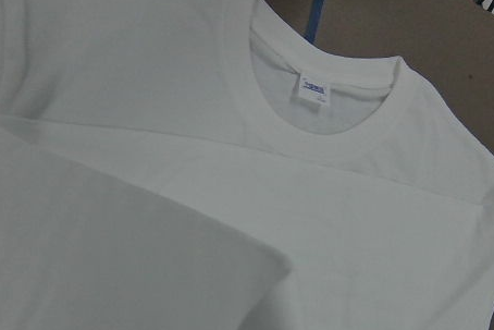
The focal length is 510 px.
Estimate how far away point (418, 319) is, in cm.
46.7
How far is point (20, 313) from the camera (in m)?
0.295
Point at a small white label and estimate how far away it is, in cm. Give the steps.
Pixel: (313, 90)
Edges: (299, 84), (329, 94)
Size in the image = √((329 − 299)² + (94 − 84)²) = 32 px
Actual size ≈ 2.8 cm
Distance = focal length × actual size ÷ size in the image = 510 × 2.8 ÷ 32 = 44.6 cm
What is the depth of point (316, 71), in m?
0.434
